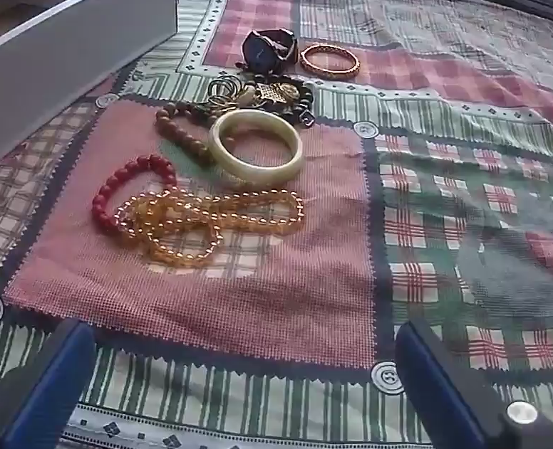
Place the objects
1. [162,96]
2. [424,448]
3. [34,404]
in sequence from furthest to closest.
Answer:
1. [162,96]
2. [424,448]
3. [34,404]

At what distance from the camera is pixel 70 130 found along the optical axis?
35.0 cm

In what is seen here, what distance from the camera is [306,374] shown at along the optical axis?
0.237 meters

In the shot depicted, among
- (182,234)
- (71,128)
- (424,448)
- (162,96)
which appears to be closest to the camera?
(424,448)

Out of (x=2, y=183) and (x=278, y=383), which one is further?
(x=2, y=183)

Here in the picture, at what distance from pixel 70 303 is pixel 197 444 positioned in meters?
0.111

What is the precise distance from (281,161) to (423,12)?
1.350 ft

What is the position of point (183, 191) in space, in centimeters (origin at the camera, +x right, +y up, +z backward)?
(-6.5, 2.3, -30.3)

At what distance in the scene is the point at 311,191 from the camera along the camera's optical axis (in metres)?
0.327

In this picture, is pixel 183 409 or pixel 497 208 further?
pixel 497 208

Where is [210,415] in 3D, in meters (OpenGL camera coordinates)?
(-0.033, -0.102, -0.215)

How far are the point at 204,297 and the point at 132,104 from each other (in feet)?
0.710

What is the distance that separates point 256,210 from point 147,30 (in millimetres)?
260

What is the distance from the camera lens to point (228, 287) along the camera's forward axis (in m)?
0.259

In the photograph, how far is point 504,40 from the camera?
563mm

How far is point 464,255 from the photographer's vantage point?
30.2 cm

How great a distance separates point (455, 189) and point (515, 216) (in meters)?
0.059

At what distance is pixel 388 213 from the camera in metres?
0.319

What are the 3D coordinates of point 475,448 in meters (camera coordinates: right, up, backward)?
(0.040, -0.045, -0.072)

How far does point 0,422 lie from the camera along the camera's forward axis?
2.62 inches

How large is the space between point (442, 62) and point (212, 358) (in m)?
0.434

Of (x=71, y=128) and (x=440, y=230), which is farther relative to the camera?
(x=71, y=128)

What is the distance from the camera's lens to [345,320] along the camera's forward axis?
10.32 inches
